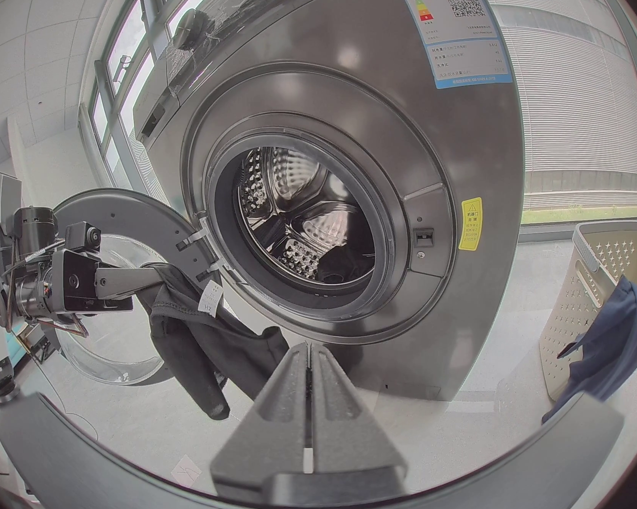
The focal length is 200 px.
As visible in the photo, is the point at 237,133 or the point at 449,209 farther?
the point at 237,133

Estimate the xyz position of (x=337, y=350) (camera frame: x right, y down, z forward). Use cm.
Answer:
(4.3, 20.5, 40.0)

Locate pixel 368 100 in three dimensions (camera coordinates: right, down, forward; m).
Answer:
(0.046, -0.132, 0.140)

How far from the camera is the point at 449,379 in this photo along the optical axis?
31.6 centimetres

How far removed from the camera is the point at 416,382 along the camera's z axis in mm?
365

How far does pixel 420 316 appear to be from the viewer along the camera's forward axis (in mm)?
255

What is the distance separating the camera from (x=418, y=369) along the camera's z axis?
13.04 inches

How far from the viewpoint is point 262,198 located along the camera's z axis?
597 mm

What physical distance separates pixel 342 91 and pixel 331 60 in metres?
0.03

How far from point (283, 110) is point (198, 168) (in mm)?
197

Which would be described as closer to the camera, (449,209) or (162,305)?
(162,305)

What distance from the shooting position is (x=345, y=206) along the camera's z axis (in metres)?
0.54

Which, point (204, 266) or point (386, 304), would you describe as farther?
point (204, 266)

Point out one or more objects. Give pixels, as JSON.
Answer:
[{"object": "beige basket", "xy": [601, 261]}]

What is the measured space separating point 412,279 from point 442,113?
18.1 cm

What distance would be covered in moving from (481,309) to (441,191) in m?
0.17

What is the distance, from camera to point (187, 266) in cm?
34.9

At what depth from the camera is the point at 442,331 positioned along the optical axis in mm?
254
